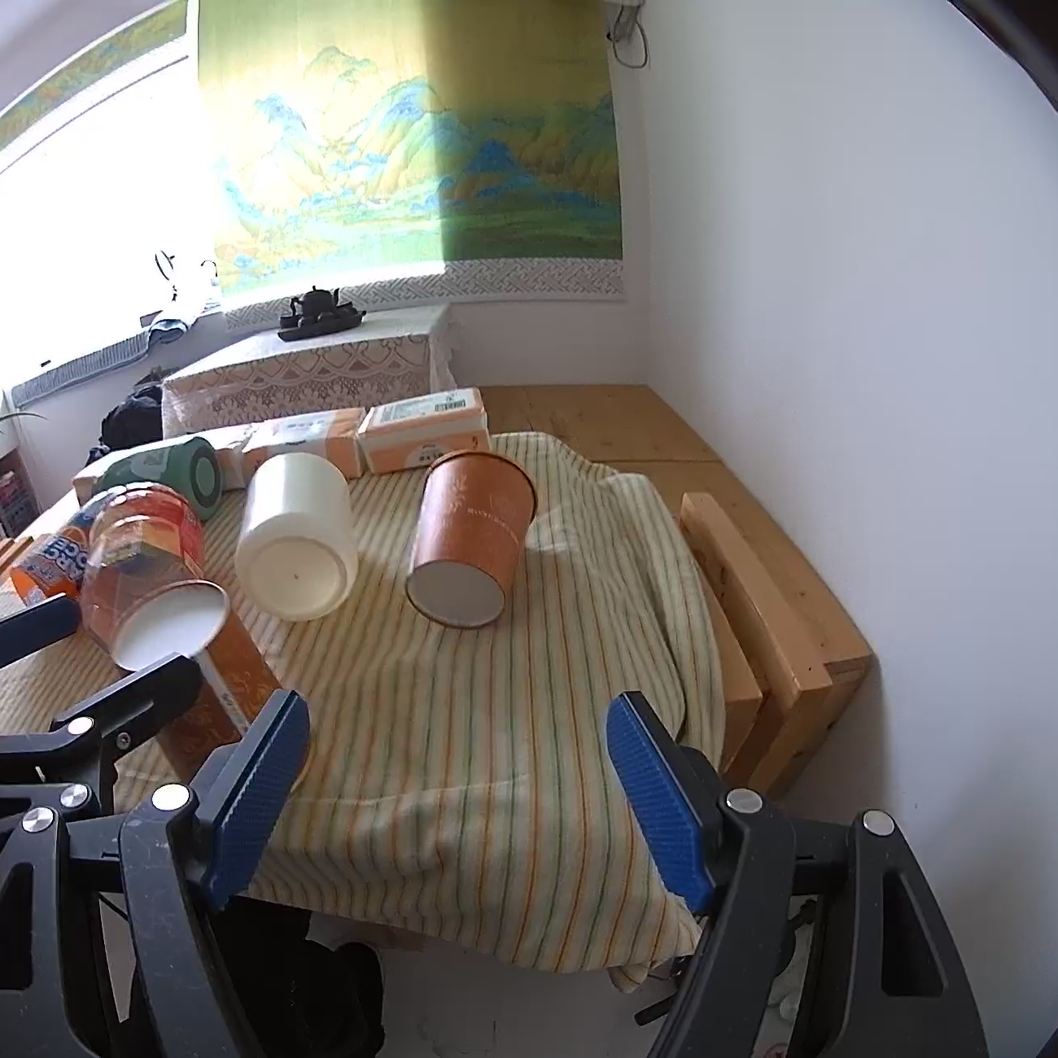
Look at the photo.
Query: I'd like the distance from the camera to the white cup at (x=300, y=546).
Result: 26.4 cm
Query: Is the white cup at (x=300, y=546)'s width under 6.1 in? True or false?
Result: true
